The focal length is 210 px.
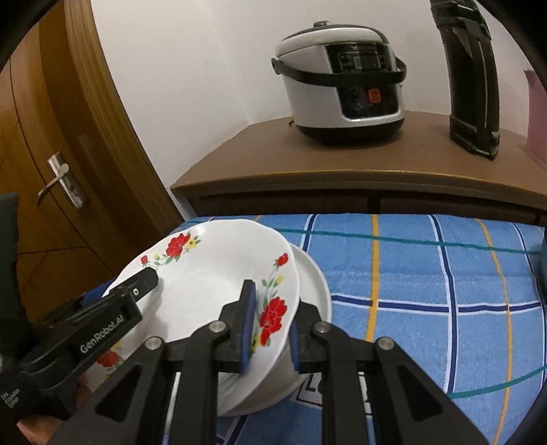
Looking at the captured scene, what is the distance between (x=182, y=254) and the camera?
7.27 inches

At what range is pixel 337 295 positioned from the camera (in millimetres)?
176

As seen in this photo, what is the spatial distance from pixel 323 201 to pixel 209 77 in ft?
1.52

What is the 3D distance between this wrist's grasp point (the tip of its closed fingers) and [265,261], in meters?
0.02

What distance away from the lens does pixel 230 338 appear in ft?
0.25

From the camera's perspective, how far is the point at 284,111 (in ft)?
1.87

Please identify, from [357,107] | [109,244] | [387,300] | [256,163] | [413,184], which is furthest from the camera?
[109,244]

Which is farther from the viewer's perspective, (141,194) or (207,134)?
(207,134)

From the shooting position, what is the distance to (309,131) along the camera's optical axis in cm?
31.3

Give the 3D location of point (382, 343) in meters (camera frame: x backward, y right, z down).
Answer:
(-0.064, 0.044, 0.042)

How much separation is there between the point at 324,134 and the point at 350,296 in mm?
245

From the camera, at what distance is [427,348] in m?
0.11

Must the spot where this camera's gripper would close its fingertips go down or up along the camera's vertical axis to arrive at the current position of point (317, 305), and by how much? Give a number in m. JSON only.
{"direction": "down", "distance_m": 0.026}

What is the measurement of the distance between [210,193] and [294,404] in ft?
1.11

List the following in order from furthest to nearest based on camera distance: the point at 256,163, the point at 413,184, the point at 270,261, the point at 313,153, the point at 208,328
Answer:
1. the point at 256,163
2. the point at 313,153
3. the point at 413,184
4. the point at 270,261
5. the point at 208,328

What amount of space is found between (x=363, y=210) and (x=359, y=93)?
16.9 cm

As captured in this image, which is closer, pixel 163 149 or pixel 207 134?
pixel 163 149

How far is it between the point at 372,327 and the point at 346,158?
0.22 metres

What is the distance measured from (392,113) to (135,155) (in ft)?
1.42

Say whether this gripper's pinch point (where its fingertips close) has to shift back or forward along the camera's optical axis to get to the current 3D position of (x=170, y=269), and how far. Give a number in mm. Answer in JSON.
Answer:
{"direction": "forward", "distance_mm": 50}

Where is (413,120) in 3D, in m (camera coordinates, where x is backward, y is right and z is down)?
(-0.343, 0.337, -0.261)

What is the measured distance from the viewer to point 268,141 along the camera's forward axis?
41.7 centimetres

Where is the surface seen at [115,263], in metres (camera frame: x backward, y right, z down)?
(-0.460, -0.412, 0.078)

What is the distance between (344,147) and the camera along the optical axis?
0.30m

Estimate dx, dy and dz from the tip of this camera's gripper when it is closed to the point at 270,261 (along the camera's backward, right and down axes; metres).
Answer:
(-0.002, 0.001, -0.020)

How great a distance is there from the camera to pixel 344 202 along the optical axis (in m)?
0.28

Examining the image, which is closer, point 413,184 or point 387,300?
point 387,300
